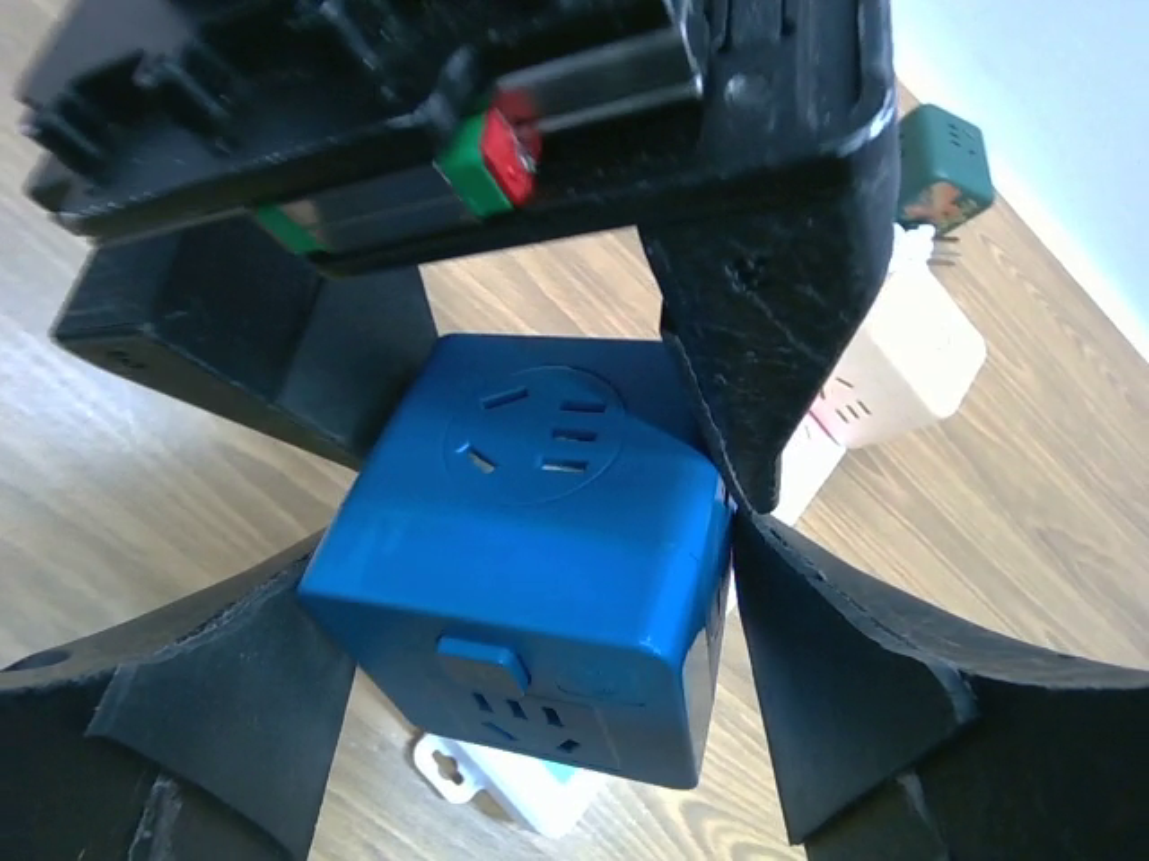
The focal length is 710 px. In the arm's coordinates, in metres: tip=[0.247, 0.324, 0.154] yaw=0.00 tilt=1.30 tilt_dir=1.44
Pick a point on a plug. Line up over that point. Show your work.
Plug: at (539, 556)
Spot straight below the gripper: (553, 526)
Offset right in the image ≈ -0.021 m
Offset up in the image ≈ -0.017 m
Image right, in the arm's axes = (cos(yaw), sin(yaw)) = (cos(0.00), sin(0.00)) = (1.000, 0.000)
Image up, in the arm's axes = (-sin(yaw), cos(yaw)) = (0.000, 1.000)
Move = offset right * image right + offset up * image up = -0.021 * (1.000, 0.000) + (-0.017) * (0.000, 1.000) = (-0.021, -0.017) m
New position = tip + move = (0.247, 0.324) + (-0.021, -0.017) = (0.226, 0.307) m
Distance to move = sqrt((-0.021)^2 + (-0.017)^2) = 0.027 m
Lined up already (within 0.02 m)? 0.027 >= 0.02, so no
